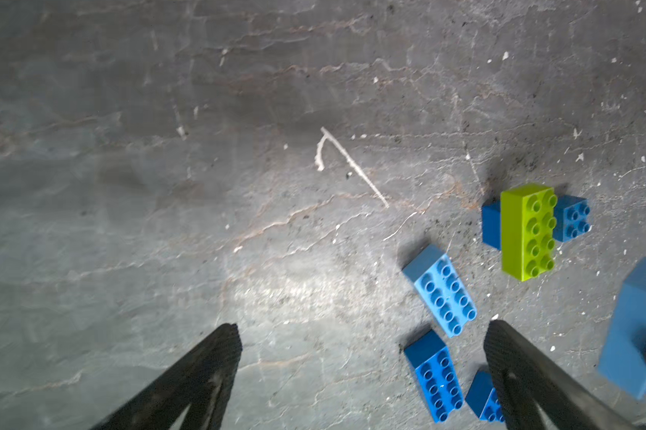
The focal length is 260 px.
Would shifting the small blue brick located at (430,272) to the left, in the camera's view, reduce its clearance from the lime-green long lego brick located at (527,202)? no
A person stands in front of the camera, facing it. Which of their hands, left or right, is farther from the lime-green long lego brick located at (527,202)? right
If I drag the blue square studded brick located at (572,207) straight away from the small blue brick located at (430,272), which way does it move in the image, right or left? right
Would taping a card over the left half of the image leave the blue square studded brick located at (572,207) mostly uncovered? yes
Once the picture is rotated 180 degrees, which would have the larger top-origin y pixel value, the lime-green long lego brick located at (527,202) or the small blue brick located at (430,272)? the lime-green long lego brick
